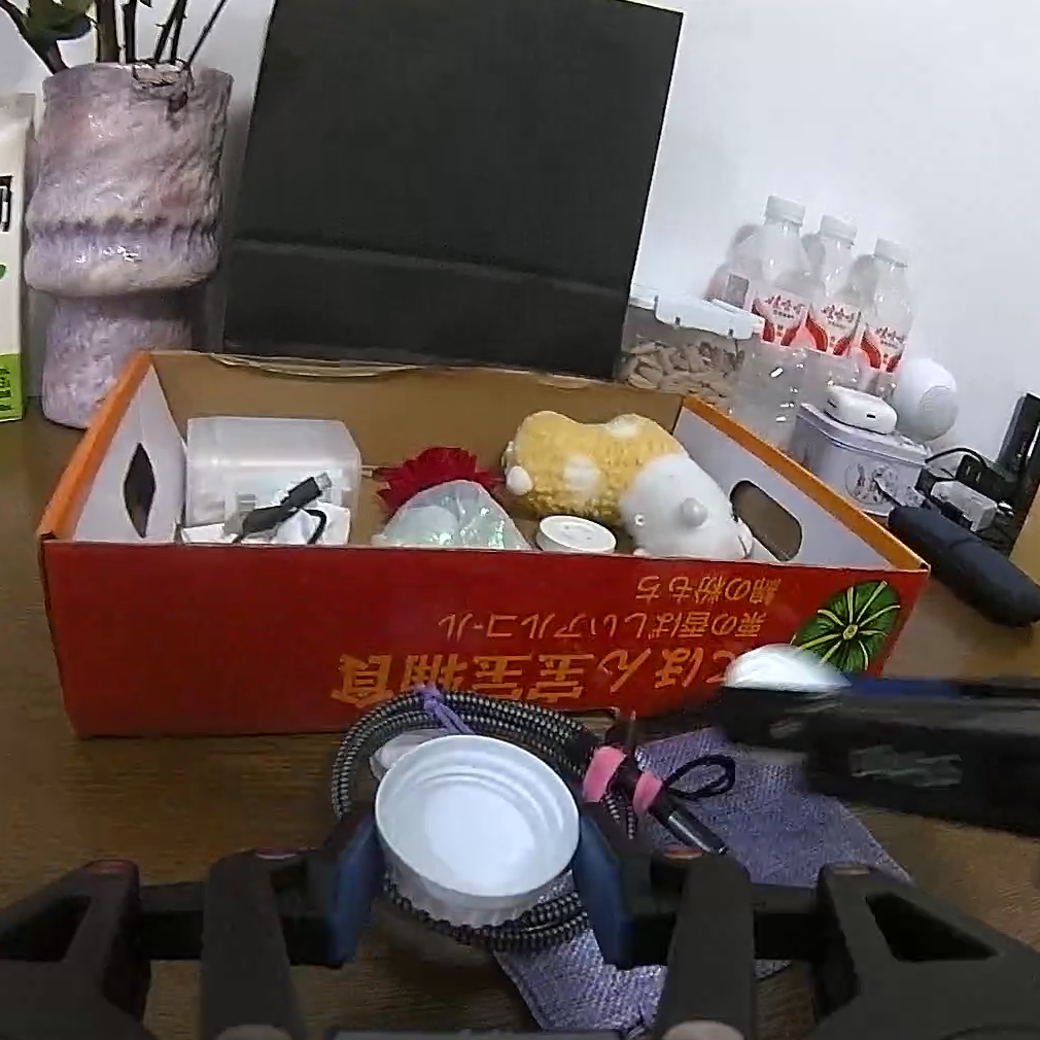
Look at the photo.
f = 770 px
For moving the plush toy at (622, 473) to the red cardboard box at (170, 640), state the direction in the image: up or down.
Down
Horizontal centring check: should the red cardboard box at (170, 640) move left or right, with the camera held still?
Right
Which way, left or right, should the plush toy be dragged across the image to reach the red cardboard box at (170, 640)?
Left
For the red cardboard box at (170, 640) to reach the plush toy, which depth direction relative to the camera is needed: farther or closer?
Farther
